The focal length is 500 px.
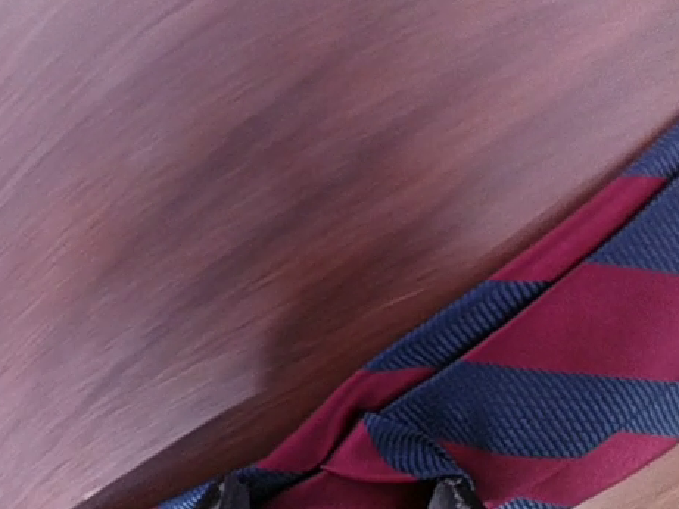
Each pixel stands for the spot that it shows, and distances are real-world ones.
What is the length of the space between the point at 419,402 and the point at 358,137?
0.053 m

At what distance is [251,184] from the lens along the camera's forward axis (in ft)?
0.317

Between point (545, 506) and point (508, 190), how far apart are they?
0.071 m

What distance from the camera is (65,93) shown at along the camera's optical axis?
0.099 metres

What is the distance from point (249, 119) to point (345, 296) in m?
0.039

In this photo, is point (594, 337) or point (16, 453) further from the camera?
point (16, 453)

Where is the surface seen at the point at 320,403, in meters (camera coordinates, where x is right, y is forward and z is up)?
(-0.004, 0.102, -0.031)

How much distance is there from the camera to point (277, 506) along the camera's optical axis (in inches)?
3.85

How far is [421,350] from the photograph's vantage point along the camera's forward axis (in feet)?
0.312

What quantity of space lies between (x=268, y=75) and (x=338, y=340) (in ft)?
0.178

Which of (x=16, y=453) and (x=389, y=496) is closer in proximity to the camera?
(x=389, y=496)

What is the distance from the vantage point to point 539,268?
9.0cm

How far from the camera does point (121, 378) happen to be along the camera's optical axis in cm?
10.8

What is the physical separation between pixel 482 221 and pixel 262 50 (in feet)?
0.178

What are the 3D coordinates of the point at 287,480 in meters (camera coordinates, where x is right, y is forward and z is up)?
(-0.011, 0.099, -0.048)

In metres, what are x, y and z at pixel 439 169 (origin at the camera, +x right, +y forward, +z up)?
(0.019, 0.092, 0.016)

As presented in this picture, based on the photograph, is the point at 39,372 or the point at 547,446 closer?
the point at 547,446

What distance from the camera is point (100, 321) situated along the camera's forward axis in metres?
0.107

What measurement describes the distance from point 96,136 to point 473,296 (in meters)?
0.087

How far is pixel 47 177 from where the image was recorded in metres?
0.103

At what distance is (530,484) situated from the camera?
0.305ft
